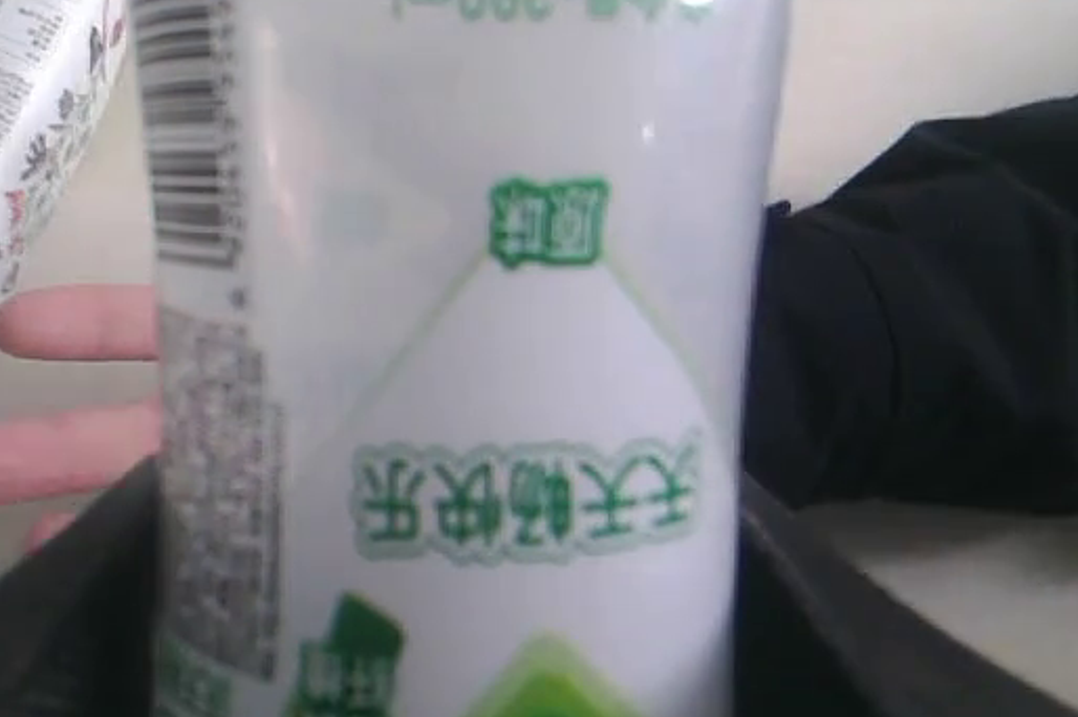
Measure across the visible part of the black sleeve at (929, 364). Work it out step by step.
Physical size ≈ 12.2 cm
Endpoints: (929, 122), (929, 502)
Size in the image = 502 - 122 = 380 px
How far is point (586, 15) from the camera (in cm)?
7.3
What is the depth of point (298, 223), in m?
0.075
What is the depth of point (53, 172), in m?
0.295
